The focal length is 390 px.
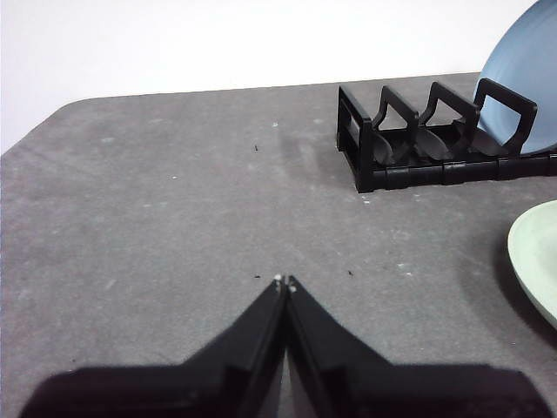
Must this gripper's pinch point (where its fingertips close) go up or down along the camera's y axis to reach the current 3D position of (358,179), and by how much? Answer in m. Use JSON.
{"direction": "up", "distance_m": 0.057}

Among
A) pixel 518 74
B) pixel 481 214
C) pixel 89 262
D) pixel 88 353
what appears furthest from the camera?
pixel 518 74

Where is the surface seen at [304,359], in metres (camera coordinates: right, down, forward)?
(0.004, 0.033, 0.089)

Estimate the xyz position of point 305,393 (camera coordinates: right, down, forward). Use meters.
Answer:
(0.005, 0.041, 0.089)

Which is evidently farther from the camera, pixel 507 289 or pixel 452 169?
pixel 452 169

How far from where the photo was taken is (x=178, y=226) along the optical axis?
1.212 feet

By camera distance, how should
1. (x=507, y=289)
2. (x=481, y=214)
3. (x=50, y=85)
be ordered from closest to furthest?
(x=507, y=289) → (x=481, y=214) → (x=50, y=85)

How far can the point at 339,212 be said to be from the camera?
37.7 cm

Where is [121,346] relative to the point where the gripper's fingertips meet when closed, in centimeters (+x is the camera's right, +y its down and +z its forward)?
(-10.7, 6.3, 12.8)

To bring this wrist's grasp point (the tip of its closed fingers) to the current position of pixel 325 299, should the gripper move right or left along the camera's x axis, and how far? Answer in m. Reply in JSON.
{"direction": "right", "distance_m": 0.030}

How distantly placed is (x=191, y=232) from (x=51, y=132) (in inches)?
14.65

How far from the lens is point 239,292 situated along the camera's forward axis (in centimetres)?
29.6

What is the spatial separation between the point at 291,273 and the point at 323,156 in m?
0.211

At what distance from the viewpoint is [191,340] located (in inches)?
10.28

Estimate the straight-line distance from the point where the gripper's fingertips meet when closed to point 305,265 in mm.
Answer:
187

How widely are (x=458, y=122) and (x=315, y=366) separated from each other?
0.459 m

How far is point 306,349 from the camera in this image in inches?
3.33

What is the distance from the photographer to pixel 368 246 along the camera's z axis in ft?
1.097

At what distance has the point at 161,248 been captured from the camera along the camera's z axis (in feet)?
1.128

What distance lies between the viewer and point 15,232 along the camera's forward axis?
0.374 metres

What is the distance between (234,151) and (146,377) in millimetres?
464

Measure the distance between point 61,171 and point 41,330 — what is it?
10.16 inches

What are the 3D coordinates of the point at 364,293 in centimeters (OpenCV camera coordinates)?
(5.8, 6.1, 28.9)

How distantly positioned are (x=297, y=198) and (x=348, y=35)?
0.452 m

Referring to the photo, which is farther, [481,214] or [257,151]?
[257,151]

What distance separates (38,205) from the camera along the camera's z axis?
0.414m

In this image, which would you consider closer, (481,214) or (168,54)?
(481,214)
